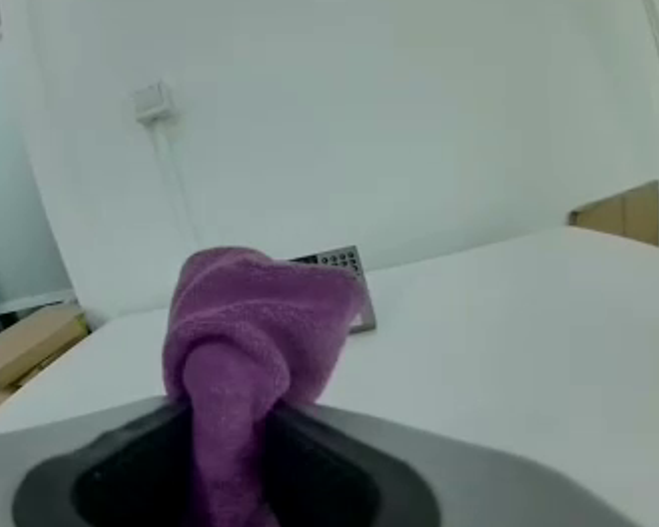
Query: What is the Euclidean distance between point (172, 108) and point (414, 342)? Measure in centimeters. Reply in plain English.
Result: I get 67.9 centimetres.
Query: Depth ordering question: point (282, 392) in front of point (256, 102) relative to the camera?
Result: yep
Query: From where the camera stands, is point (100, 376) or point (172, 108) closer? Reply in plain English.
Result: It's point (100, 376).
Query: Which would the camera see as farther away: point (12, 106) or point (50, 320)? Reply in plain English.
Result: Looks like point (12, 106).
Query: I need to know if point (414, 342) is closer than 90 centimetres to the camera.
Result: yep
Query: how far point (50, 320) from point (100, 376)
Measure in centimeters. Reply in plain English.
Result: Somewhere around 33.0 centimetres.
